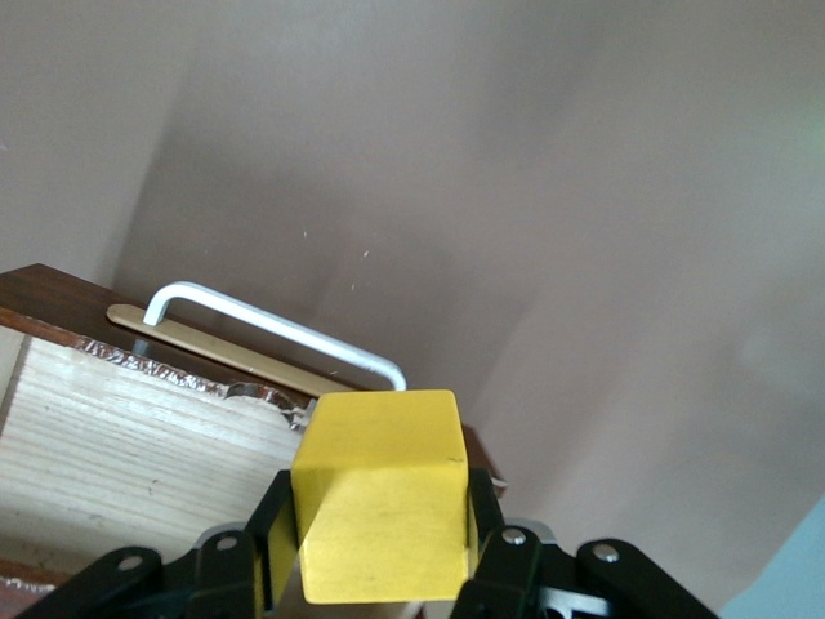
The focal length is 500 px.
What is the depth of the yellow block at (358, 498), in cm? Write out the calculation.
True size ≈ 4.9 cm
Edge pixels: (294, 503), (469, 492)
Size in pixels = √((469 - 294)² + (503 - 492)²) = 175 px
Distance from the camera = focal length · true size / size in pixels = 500 · 4.9 / 175 = 14.0 cm
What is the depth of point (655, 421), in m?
0.54
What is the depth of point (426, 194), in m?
0.43
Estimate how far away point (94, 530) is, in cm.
35.5
